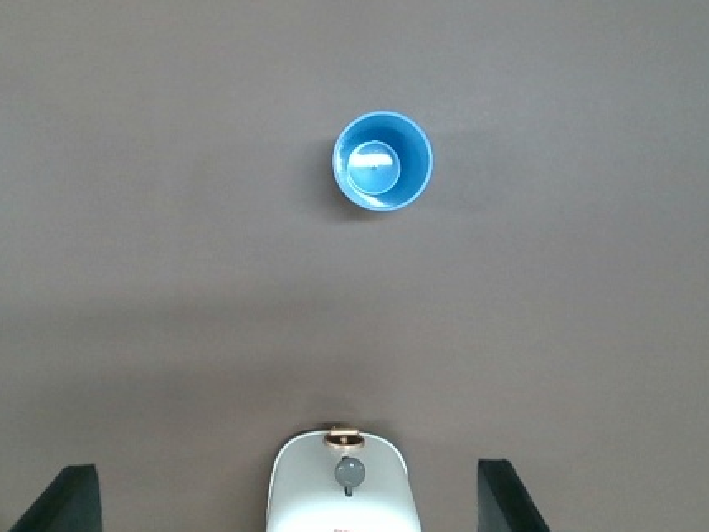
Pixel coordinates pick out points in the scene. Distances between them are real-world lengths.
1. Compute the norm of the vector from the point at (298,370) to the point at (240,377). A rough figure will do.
approximately 6cm
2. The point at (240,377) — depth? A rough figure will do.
approximately 66cm
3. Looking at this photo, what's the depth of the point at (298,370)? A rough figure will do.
approximately 66cm
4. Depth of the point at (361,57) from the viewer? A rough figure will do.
approximately 63cm
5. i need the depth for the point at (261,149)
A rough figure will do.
approximately 64cm
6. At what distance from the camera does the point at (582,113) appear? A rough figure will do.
approximately 64cm
